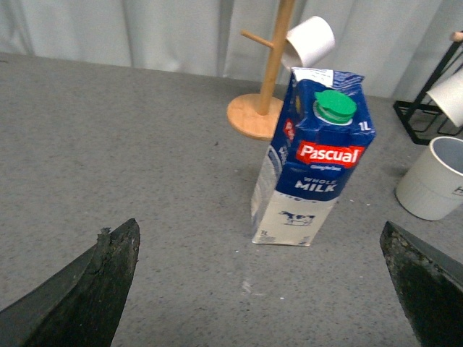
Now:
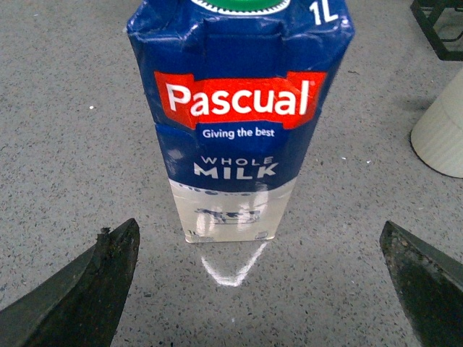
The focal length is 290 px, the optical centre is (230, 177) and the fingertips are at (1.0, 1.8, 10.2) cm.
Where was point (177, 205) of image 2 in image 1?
[268, 210]
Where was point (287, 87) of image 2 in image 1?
[348, 151]
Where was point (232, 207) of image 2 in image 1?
[302, 211]
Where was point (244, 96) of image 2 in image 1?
[330, 153]
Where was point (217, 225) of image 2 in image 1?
[285, 225]
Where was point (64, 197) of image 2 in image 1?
[168, 207]
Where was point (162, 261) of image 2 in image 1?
[237, 253]
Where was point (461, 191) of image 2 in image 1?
[429, 229]
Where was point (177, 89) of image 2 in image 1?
[308, 147]
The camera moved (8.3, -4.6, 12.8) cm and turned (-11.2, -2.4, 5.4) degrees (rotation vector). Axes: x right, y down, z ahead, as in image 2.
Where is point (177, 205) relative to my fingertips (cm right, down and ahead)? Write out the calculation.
Match in image 1: (268, 210)
Lens distortion: small
With the camera's turn undone = (268, 210) rotated by (11.2, 2.4, -5.4) degrees = (281, 149)
Disparity in x = 281 - 177 = 104 px
Pixels from centre = 281 - 230 = 51 px
Depth = (focal length * move right - pixels from centre * move ahead) / disparity = (290 * 8.3 - 51 * 12.8) / 104 = (2407 - 652.8) / 104 = 1754.2 / 104 = 16.9 cm
Right of the camera = (x - centre x) * depth / focal length = (177 - 230) * 16.9 / 290 = -3.1 cm
Down from the camera = (y - centre y) * depth / focal length = (205 - 177) * 16.9 / 290 = 1.6 cm
Offset = (right, down, depth) - fingertips = (-3.1, 1.6, 16.9) - (1.0, 1.8, 10.2) = (-4.1, -0.2, 6.7) cm
If I closed now, would that point be between the fingertips? no
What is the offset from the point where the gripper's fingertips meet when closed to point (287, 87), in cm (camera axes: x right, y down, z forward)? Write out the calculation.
Match in image 1: (348, 151)
Lens distortion: small
With the camera's turn undone = (348, 151) rotated by (11.2, 2.4, -5.4) degrees = (362, 79)
Disparity in x = 362 - 287 = 75 px
Pixels from centre = 362 - 230 = 132 px
Depth = (focal length * move right - pixels from centre * move ahead) / disparity = (290 * 8.3 - 132 * 12.8) / 75 = (2407 - 1689.6) / 75 = 717.4 / 75 = 9.6 cm
Right of the camera = (x - centre x) * depth / focal length = (287 - 230) * 9.6 / 290 = 1.9 cm
Down from the camera = (y - centre y) * depth / focal length = (87 - 177) * 9.6 / 290 = -3.0 cm
Offset = (right, down, depth) - fingertips = (1.9, -3.0, 9.6) - (1.0, 1.8, 10.2) = (0.9, -4.8, -0.6) cm
If I closed now, would that point be between the fingertips? no
